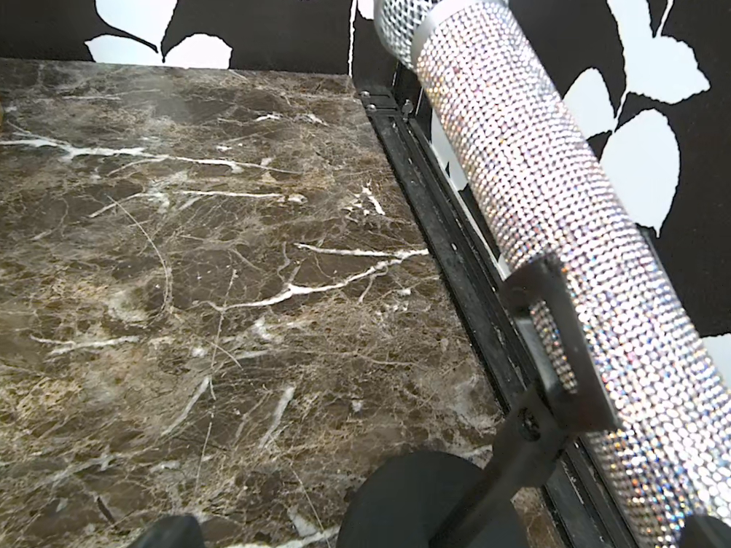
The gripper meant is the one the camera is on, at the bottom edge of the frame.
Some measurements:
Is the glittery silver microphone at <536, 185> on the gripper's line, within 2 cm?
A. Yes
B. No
B
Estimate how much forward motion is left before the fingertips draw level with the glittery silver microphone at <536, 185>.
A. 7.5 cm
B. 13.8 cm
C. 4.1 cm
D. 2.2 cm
A
